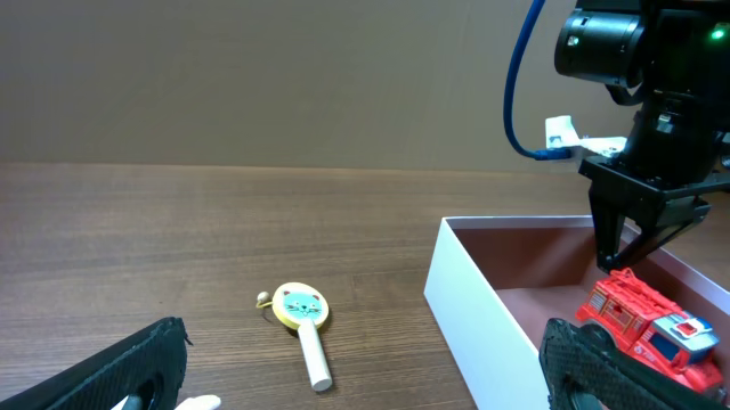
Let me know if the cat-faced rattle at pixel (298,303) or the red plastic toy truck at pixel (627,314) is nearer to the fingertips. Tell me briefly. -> Closer one's the cat-faced rattle.
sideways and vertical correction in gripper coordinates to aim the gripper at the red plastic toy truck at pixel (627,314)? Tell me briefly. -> Move 20.8 cm to the right and 13.4 cm down.
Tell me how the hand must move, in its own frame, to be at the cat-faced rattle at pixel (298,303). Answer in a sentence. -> The gripper should go 5.8 cm to the left, 14.1 cm down and 17.5 cm forward.
